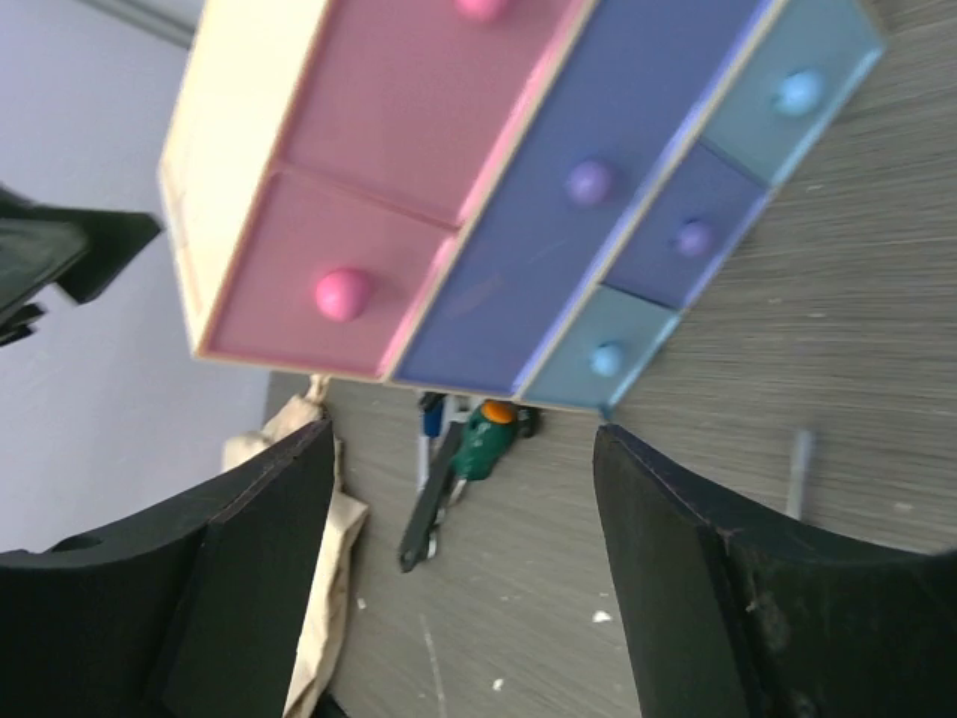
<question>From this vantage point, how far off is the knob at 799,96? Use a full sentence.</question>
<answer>The knob at 799,96 sits 25.4 centimeters from the camera.</answer>
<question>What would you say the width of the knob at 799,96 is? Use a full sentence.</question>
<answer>Width-wise, the knob at 799,96 comes in at 1.9 centimeters.</answer>
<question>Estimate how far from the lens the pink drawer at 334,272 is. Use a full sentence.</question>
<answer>The pink drawer at 334,272 is at a depth of 21.6 centimeters.</answer>
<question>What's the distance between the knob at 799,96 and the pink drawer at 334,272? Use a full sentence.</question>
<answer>The 3D distance between the knob at 799,96 and the pink drawer at 334,272 comes to 21.4 centimeters.</answer>
